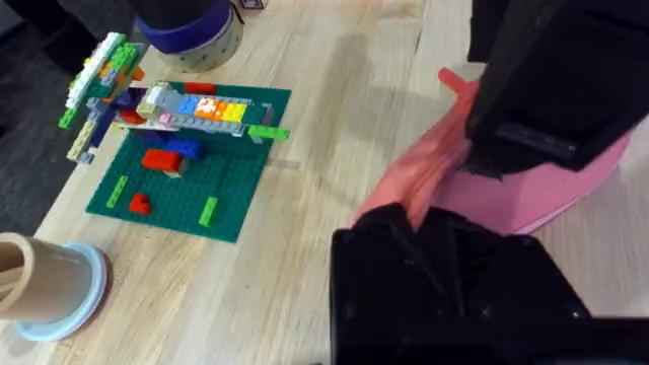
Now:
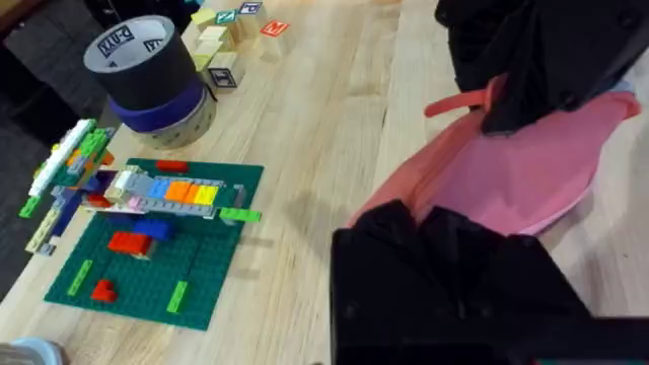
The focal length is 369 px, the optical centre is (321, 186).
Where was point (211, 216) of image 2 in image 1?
[240, 133]
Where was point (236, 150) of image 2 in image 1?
[264, 74]
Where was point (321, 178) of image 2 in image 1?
[350, 103]
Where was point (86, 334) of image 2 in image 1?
[125, 242]
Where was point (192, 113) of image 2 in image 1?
[219, 33]
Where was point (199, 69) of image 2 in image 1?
out of view
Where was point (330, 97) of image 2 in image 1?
[361, 19]
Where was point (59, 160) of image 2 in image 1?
[92, 72]
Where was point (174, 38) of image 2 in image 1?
out of view
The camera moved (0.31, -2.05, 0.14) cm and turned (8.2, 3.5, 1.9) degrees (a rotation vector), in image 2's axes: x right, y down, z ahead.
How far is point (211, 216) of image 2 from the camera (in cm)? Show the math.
Match in image 1: (240, 133)
Lens distortion: small
Without the rotation = (240, 133) rotated by (-8.2, -3.5, -1.9) degrees = (216, 189)
Disparity in y = 189 − 216 = -27 px
Pixels from centre = 189 − 186 = 3 px
Depth = (focal length × move down − pixels from centre × move ahead) ÷ disparity = (369 × (-2.05) − 3 × 0.14) ÷ (-27) = (-756.45 − 0.42) ÷ (-27) = -756.87 ÷ (-27) = 28.0 cm
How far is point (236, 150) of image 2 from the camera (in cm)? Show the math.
Match in image 1: (264, 74)
Lens distortion: small
Without the rotation = (264, 74) rotated by (-8.2, -3.5, -1.9) degrees = (240, 131)
Disparity in y = 131 − 150 = -19 px
Pixels from centre = 131 − 186 = -55 px
Depth = (focal length × move down − pixels from centre × move ahead) ÷ disparity = (369 × (-2.05) − (-55) × 0.14) ÷ (-19) = (-756.45 − (-7.7)) ÷ (-19) = -748.75 ÷ (-19) = 39.4 cm
